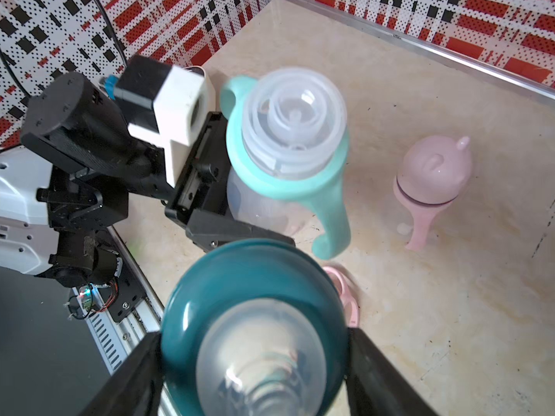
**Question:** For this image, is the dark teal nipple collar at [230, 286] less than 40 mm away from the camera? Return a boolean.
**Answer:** False

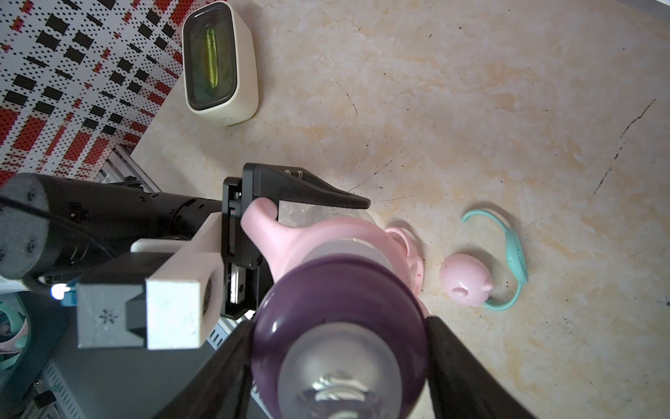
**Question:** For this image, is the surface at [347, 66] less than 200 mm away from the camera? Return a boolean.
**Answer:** False

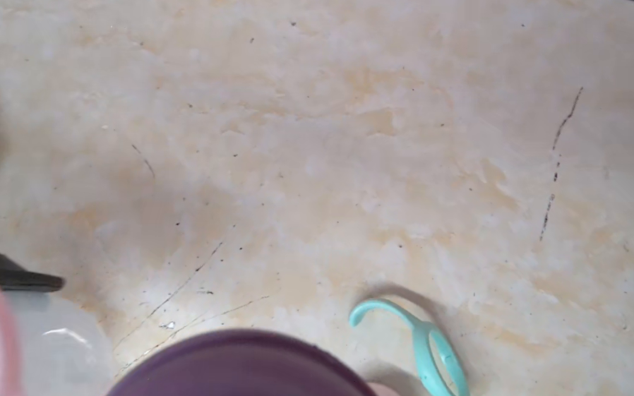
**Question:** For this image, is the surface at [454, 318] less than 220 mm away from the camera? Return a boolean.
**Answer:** False

